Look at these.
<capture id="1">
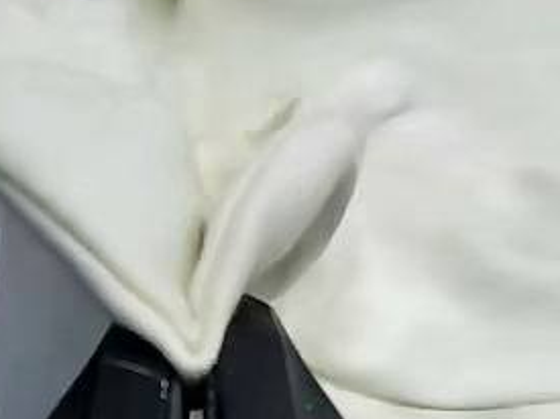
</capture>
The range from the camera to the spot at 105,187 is 8.3 cm.
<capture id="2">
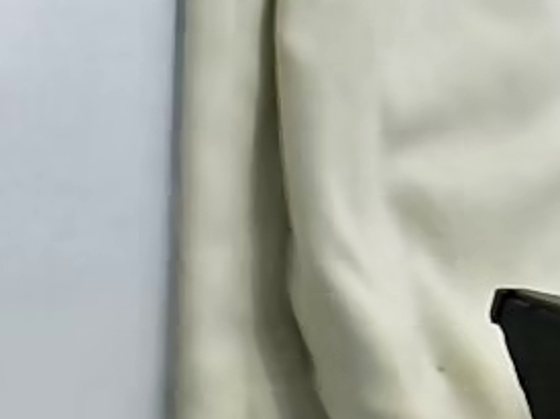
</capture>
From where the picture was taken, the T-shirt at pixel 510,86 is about 18.6 cm away.
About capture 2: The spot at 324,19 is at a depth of 14.2 cm.
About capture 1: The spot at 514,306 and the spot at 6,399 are 11.9 cm apart.
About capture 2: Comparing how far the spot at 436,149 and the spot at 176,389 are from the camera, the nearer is the spot at 176,389.
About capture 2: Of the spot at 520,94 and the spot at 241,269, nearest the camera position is the spot at 241,269.
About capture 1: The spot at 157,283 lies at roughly 7.5 cm from the camera.
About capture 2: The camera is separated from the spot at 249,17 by 13.9 cm.
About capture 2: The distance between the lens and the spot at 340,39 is 14.4 cm.
